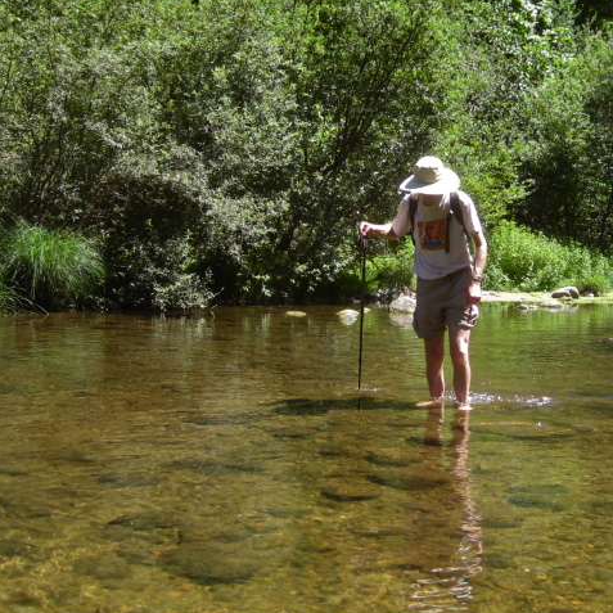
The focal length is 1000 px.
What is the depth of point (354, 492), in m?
5.258
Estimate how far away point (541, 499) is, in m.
5.201
